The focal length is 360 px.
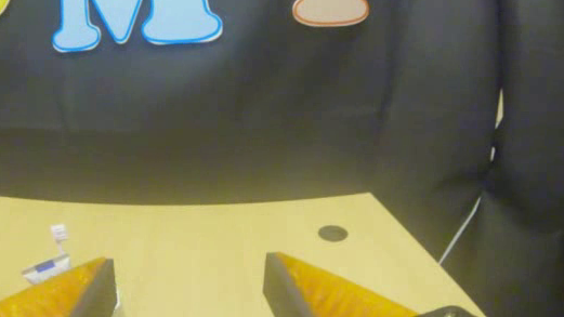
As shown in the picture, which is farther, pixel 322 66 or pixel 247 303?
pixel 322 66

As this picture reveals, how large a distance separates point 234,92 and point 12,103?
0.50 metres

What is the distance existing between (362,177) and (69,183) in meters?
0.65

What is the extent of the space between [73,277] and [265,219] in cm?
58.3

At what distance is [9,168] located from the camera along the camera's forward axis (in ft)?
2.13

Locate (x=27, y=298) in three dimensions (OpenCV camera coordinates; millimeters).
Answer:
(-86, 64, 95)

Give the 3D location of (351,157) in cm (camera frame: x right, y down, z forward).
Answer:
(14.8, 0.0, 73.4)

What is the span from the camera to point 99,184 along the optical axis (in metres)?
0.70

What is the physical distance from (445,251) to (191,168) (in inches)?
23.91

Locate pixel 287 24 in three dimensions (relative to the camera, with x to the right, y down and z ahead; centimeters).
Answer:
(2.0, -27.7, 60.8)

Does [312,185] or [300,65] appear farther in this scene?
[312,185]

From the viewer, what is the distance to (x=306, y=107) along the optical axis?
68.0 cm

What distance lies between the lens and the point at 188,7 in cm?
57.8

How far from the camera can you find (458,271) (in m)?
0.66

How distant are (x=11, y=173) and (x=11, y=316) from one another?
79.4 centimetres

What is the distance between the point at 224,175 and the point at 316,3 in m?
0.43

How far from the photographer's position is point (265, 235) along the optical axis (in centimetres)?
64.2

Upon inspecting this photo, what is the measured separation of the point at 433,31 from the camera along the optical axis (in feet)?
2.00

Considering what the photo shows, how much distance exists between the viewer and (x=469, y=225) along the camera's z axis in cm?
65.1

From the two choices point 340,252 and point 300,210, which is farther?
point 300,210

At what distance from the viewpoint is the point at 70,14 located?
1.814ft
